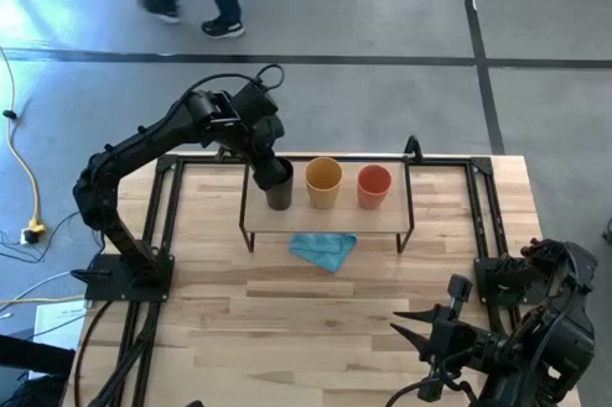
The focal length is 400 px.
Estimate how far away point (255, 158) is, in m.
0.82
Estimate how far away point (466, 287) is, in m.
0.55
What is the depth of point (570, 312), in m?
0.47
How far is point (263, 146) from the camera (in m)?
0.80
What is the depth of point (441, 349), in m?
0.49
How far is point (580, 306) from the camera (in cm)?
49.2
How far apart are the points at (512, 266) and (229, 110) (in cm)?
68.5
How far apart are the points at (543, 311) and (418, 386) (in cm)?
19.1
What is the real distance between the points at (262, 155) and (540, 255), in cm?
55.2
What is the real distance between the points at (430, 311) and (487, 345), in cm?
8.6
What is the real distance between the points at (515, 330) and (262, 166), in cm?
53.8
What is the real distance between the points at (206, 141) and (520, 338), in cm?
58.8
